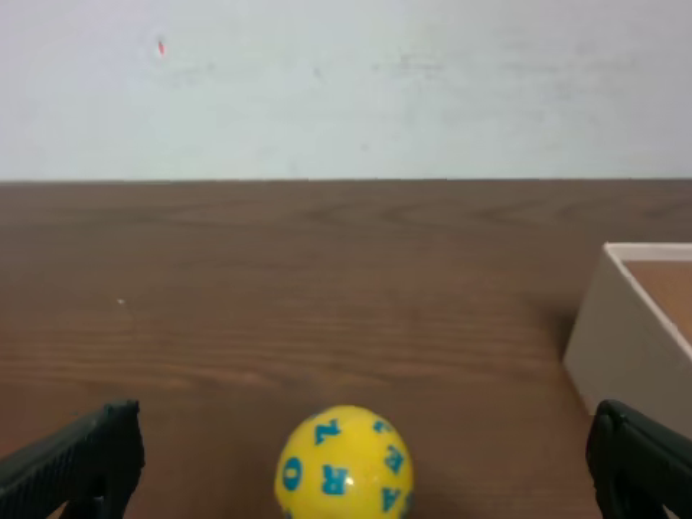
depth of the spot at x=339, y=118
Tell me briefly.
Around 56.7 cm.
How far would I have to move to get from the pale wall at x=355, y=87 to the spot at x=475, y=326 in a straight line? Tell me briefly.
Just about 32.2 cm.
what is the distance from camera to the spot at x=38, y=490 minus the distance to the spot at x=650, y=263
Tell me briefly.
Close to -20.9 cm.
